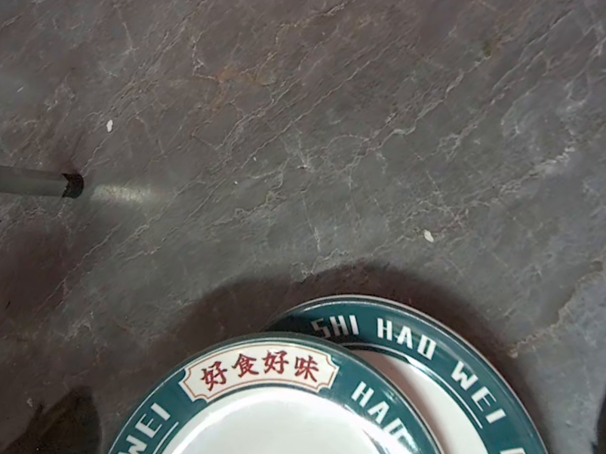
Find which of the spot at pixel (297, 163) and the spot at pixel (12, 157) lies farther from the camera.

spot at pixel (12, 157)

How far would I have to move to get from the spot at pixel (602, 179) to the spot at pixel (183, 198) in a straight line? Measure in cm.

24.0

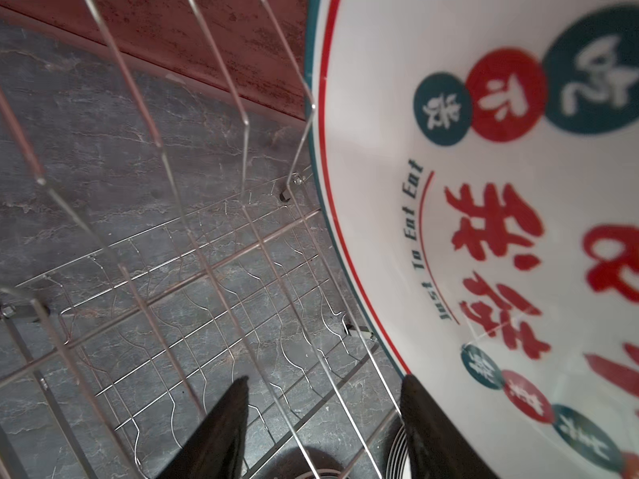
Find which of the spot at pixel (158, 397) and the spot at pixel (480, 120) lies farther from the camera.

spot at pixel (158, 397)

How far would I have to move to get from the spot at pixel (480, 120) to the spot at pixel (213, 211) in a straight line? Measure in cm.

36.2

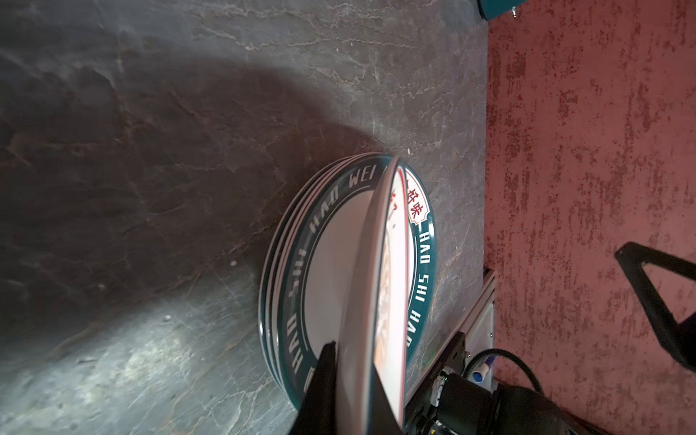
Find which of the spot at pixel (414, 322) and the spot at pixel (528, 339) lies farther from the camera.

spot at pixel (528, 339)

How far would I have to move to get from the spot at pixel (414, 322) to the spot at pixel (224, 90) in a straight line? Measure in cm.

23.1

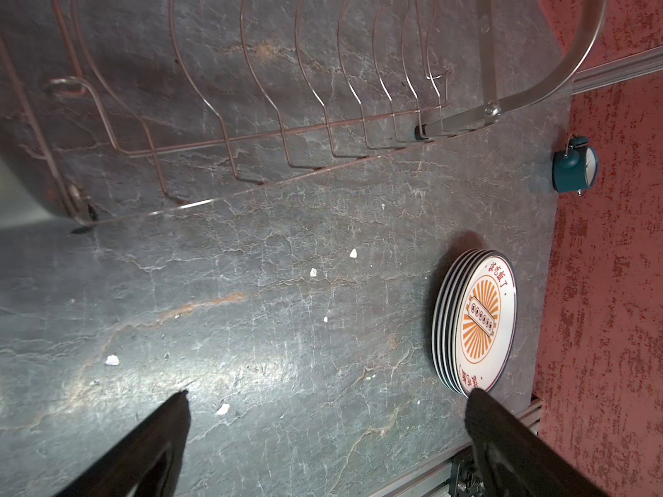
Find which of the spot at pixel (246, 249) and the spot at pixel (540, 469) lies farther from the camera.

spot at pixel (246, 249)

How far would I have to move to get from the spot at pixel (246, 249) to the spot at pixel (377, 210) in a straight line? Measure in cm.

14.1

